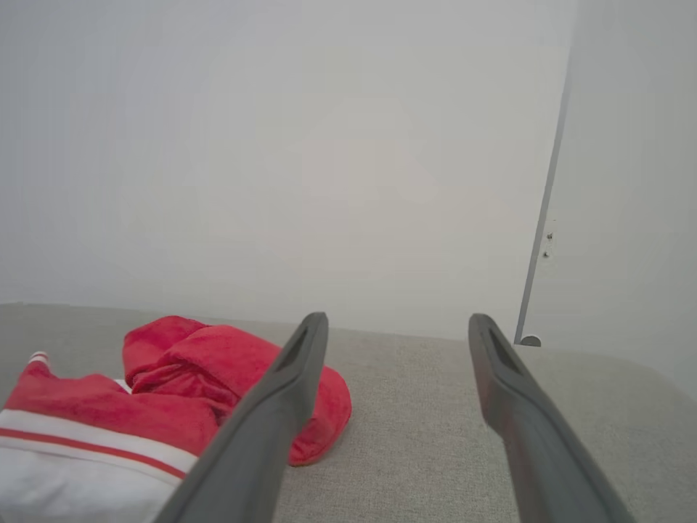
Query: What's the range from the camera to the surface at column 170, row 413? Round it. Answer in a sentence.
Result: The depth is 24 cm.
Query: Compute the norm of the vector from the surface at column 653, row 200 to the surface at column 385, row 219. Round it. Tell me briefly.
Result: About 50 cm.
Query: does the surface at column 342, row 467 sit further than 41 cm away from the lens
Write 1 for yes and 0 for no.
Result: 0
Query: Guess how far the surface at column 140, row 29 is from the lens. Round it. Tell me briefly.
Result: About 60 cm from the camera.
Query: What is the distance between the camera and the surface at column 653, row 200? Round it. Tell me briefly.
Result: Depth: 59 cm.
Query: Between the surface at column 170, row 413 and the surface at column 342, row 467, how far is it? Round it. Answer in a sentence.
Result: It's about 14 cm.
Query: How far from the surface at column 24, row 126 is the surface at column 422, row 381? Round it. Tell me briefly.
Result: Around 80 cm.
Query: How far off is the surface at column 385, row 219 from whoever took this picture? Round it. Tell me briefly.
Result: 64 cm.
